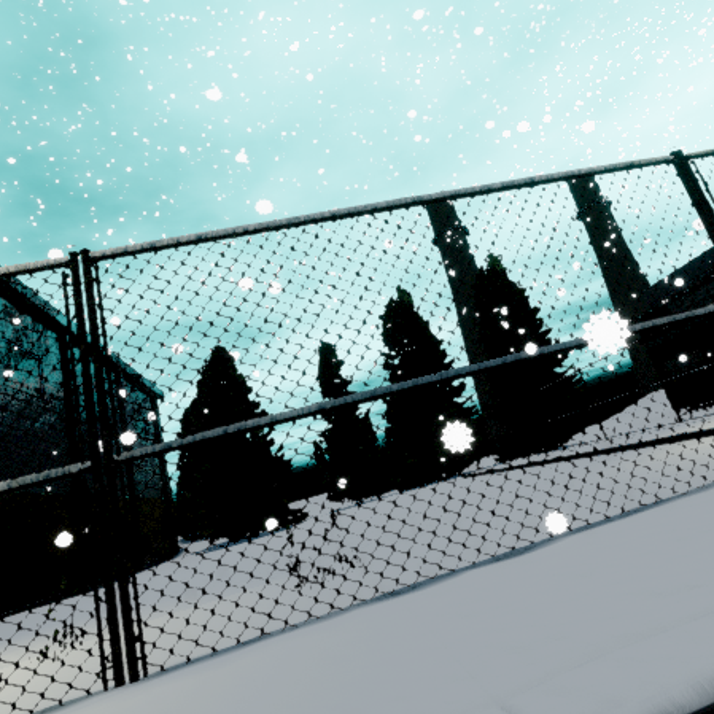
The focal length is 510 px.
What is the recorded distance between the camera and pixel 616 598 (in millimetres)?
2169

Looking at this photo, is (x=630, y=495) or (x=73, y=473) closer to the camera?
(x=73, y=473)

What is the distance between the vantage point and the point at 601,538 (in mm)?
3316

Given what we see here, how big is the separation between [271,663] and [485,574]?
4.60 feet

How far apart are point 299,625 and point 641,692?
254 cm

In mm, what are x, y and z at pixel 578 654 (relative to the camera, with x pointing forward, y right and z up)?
(1758, 764, -1008)

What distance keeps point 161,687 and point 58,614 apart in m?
13.9

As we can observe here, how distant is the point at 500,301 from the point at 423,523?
79.9ft

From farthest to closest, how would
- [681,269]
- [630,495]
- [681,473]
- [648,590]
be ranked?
1. [681,269]
2. [681,473]
3. [630,495]
4. [648,590]

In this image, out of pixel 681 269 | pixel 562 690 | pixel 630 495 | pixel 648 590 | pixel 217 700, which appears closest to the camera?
pixel 562 690

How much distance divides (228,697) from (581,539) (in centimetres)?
235

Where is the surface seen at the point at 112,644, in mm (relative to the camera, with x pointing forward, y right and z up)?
(3396, -1505, -1775)

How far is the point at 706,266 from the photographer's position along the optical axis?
216 ft

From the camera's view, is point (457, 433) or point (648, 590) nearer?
point (457, 433)

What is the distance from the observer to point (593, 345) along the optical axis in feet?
6.83

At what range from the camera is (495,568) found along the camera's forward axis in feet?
11.1

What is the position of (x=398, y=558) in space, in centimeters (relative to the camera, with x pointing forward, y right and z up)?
(504, 43, -193)

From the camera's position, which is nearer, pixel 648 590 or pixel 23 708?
pixel 648 590

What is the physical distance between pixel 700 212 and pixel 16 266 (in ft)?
19.6

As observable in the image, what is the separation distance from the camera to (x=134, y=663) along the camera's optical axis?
3.38m

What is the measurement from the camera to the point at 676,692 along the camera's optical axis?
1322mm

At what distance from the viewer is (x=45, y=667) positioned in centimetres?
498

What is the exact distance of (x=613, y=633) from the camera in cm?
183
